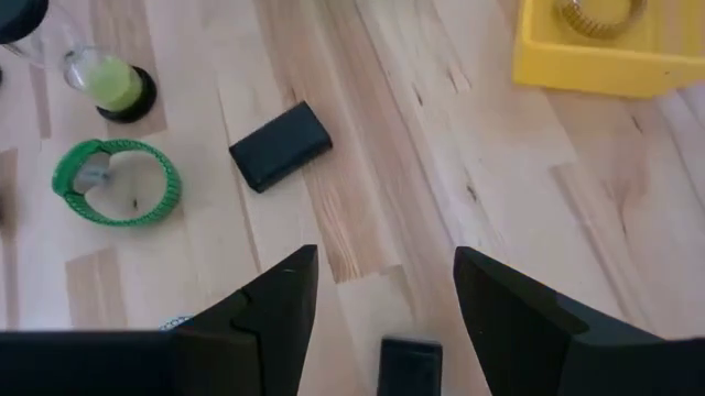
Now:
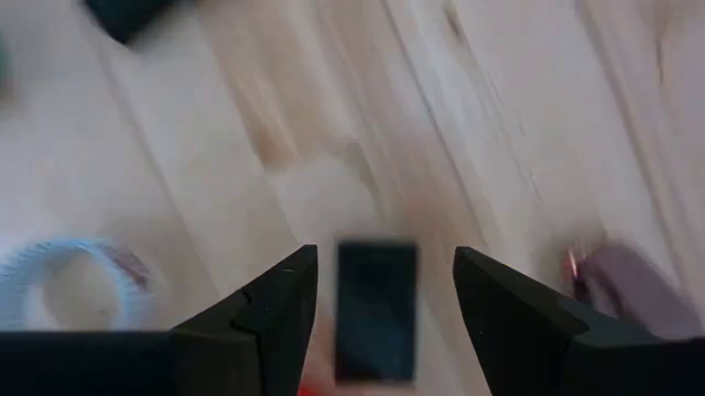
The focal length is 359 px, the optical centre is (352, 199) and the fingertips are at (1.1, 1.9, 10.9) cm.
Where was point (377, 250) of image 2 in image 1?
[411, 346]
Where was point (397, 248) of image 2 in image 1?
[425, 344]
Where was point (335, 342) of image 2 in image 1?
out of view
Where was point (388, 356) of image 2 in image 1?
out of view
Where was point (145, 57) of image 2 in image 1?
[270, 201]
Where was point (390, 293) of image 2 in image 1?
[420, 381]
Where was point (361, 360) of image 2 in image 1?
out of view
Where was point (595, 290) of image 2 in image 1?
out of view
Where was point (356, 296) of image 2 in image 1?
[393, 382]
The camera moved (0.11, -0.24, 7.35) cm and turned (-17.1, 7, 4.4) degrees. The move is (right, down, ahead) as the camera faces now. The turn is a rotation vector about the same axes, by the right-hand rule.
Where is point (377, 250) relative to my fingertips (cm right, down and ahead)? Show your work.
Match in image 1: (411, 346)
Lens distortion: small, but the parallax is too slight for a reliable depth
Depth ≈ 14.9 cm
Right of the camera = (x − centre x) × depth / focal length = (377 − 352) × 14.9 / 359 = 1.0 cm
Down from the camera = (y − centre y) × depth / focal length = (250 − 199) × 14.9 / 359 = 2.1 cm
Offset = (right, down, depth) − fingertips = (1.0, 2.1, 14.9) − (1.1, 1.9, 10.9) = (-0.1, 0.2, 4.0) cm
Between the fingers? no
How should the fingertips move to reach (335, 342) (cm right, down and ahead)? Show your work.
Match in image 1: out of view, so can't triangulate
Depth ≈ 15.1 cm
Right of the camera = (x − centre x) × depth / focal length = (335 − 352) × 15.1 / 359 = -0.7 cm
Down from the camera = (y − centre y) × depth / focal length = (342 − 199) × 15.1 / 359 = 6.0 cm
Offset = (right, down, depth) − fingertips = (-0.7, 6.0, 15.1) − (1.1, 1.9, 10.9) = (-1.8, 4.1, 4.2) cm
Between the fingers? no
